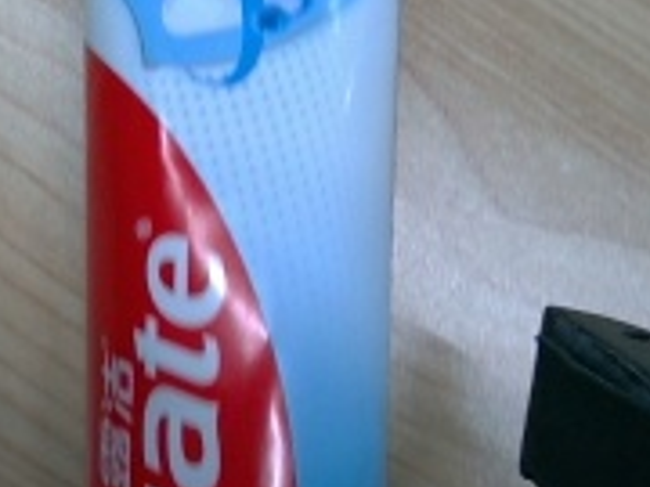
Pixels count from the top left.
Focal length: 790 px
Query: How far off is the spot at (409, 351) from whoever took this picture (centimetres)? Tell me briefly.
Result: The camera is 12.7 centimetres from the spot at (409, 351).
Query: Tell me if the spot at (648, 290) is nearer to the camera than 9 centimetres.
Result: Nope
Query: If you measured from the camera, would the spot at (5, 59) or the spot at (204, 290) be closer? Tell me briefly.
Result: It looks like the spot at (204, 290) is nearer.
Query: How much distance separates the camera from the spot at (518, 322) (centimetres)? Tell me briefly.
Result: The camera is 13.0 centimetres from the spot at (518, 322).
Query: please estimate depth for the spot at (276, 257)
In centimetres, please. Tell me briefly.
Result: The depth is 9.4 centimetres.
